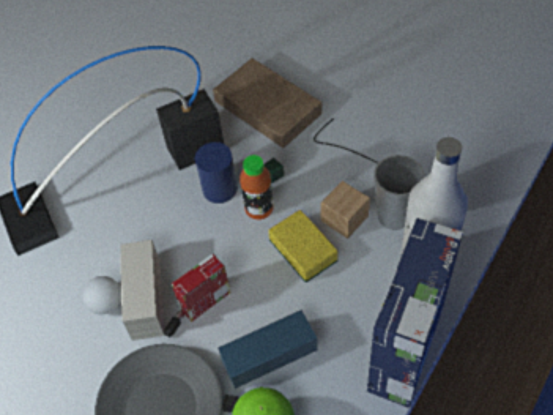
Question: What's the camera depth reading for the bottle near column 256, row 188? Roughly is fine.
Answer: 46 inches

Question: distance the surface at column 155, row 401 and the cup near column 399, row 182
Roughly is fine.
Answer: 19 inches

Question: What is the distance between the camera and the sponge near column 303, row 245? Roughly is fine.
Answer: 46 inches

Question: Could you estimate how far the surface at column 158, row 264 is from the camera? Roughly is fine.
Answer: 46 inches

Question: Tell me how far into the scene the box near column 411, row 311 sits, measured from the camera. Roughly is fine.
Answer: 36 inches

